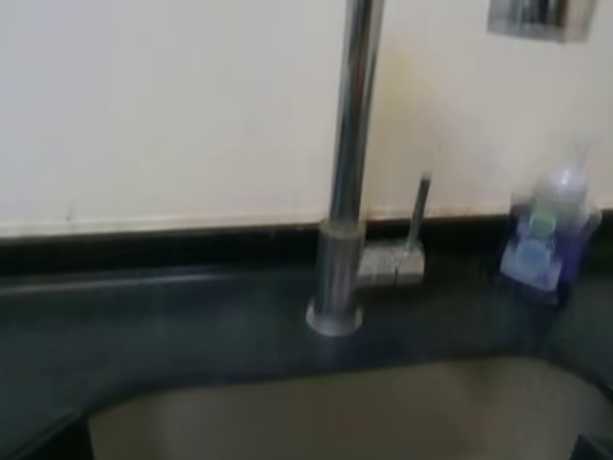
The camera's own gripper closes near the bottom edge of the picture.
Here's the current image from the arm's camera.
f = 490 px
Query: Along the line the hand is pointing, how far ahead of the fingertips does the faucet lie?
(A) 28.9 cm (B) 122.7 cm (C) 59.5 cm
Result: A
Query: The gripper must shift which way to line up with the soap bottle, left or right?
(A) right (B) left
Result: A
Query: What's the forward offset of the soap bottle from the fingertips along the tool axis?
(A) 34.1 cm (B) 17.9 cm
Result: A
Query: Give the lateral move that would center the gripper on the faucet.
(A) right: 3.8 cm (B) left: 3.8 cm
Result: A
